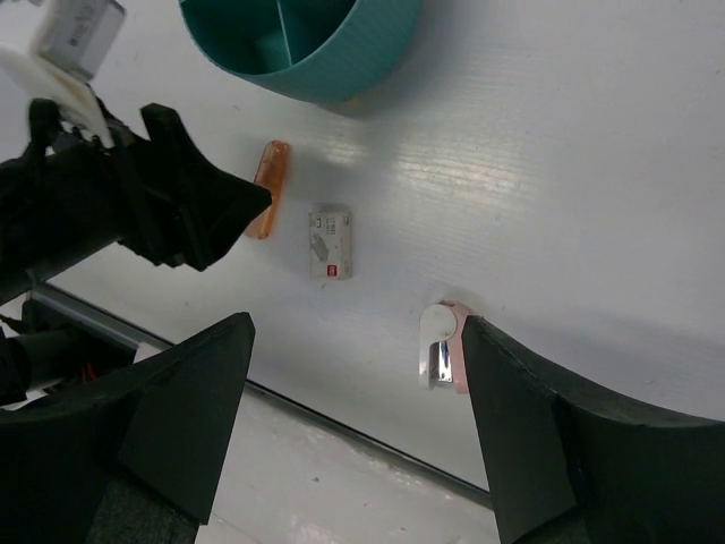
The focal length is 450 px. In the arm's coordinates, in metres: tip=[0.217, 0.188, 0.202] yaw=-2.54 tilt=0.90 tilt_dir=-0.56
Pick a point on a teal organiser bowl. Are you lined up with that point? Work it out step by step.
Teal organiser bowl: at (306, 50)
Going straight down, the gripper lands at: (483, 280)
Gap right in the picture ≈ -0.092 m
Gap up in the picture ≈ 0.145 m
Picture right, in the arm's axes = (cos(yaw), sin(yaw)) = (cos(-2.54), sin(-2.54)) = (-0.824, -0.566)
Picture up, in the arm's axes = (-sin(yaw), cos(yaw)) = (0.566, -0.824)
Move = gap right × picture right + gap up × picture up = -0.092 × (-0.824, -0.566) + 0.145 × (0.566, -0.824) = (0.158, -0.067) m
New position = tip + move = (0.217, 0.188) + (0.158, -0.067) = (0.375, 0.121) m
Length of the move = √(0.158² + (-0.067)²) = 0.172 m
Lined up (within 0.02 m)? 0.172 ≥ 0.02, so no
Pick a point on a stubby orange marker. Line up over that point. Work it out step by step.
Stubby orange marker: at (270, 176)
Going straight down, the gripper lands at: (483, 280)
Gap right in the picture ≈ -0.176 m
Gap up in the picture ≈ 0.081 m
Picture right, in the arm's axes = (cos(yaw), sin(yaw)) = (cos(-2.54), sin(-2.54)) = (-0.824, -0.566)
Picture up, in the arm's axes = (-sin(yaw), cos(yaw)) = (0.566, -0.824)
Move = gap right × picture right + gap up × picture up = -0.176 × (-0.824, -0.566) + 0.081 × (0.566, -0.824) = (0.191, 0.033) m
New position = tip + move = (0.217, 0.188) + (0.191, 0.033) = (0.408, 0.221) m
Length of the move = √(0.191² + 0.033²) = 0.194 m
Lined up before the move (within 0.02 m)? 0.194 ≥ 0.02, so no
